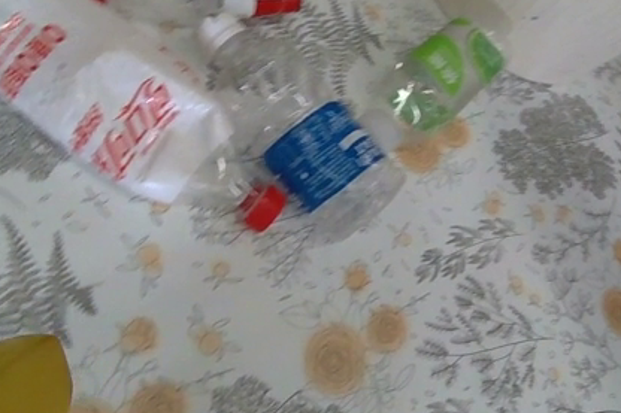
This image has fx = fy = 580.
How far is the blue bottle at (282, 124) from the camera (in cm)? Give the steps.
Physical span: about 6.4 cm
Endpoints: (249, 153), (328, 87)
Span in pixels = sqrt((328 - 249)^2 + (153 - 87)^2) = 103 px
Depth = focal length * physical span / span in pixels = 580 * 6.4 / 103 = 36.0 cm
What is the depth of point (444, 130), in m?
0.471
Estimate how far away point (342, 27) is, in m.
0.467
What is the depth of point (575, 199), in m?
0.506
